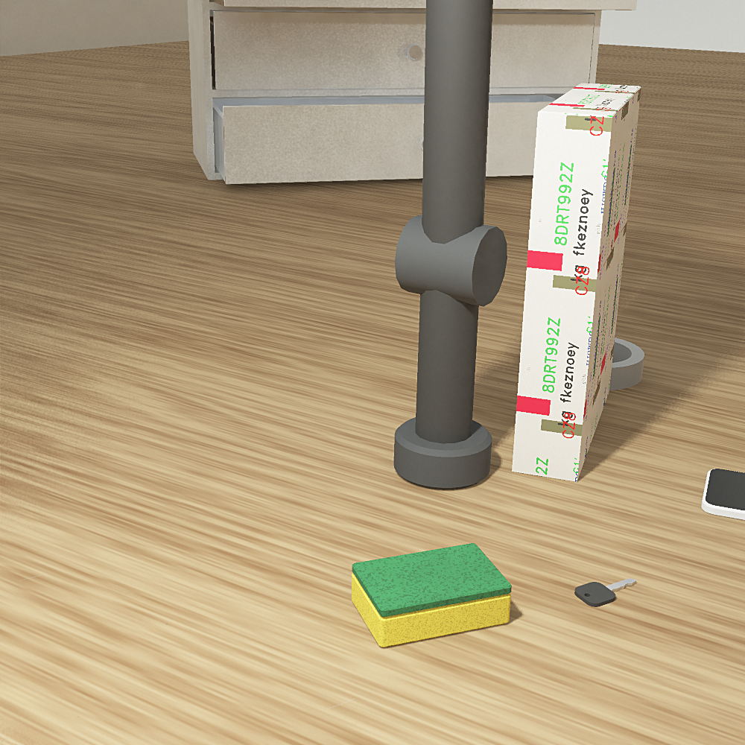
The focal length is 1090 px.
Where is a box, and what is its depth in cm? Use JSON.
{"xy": [573, 274], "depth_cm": 82.7}
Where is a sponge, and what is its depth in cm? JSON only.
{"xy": [430, 594], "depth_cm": 67.4}
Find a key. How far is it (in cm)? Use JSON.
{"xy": [600, 592], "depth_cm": 72.7}
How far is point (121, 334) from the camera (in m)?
1.200
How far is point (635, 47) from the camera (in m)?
5.206
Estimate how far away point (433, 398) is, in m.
0.856
